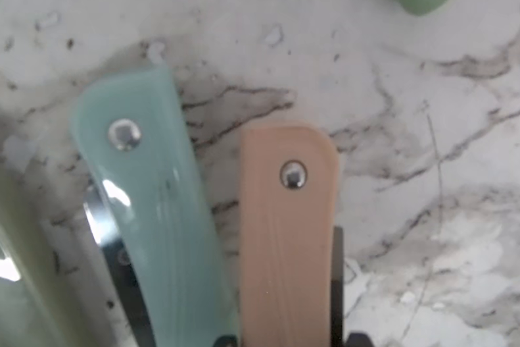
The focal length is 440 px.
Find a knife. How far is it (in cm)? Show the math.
Position in the image: (130, 135)
Edge pixels: (107, 259), (214, 229)
Span in pixels = sqrt((214 - 107)^2 + (259 - 229)^2) = 111 px
Real span: about 2.5 cm
Distance = focal length * real span / span in pixels = 440 * 2.5 / 111 = 9.9 cm
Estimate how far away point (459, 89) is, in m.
0.116
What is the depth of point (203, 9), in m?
0.096
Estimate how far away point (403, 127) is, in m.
0.115
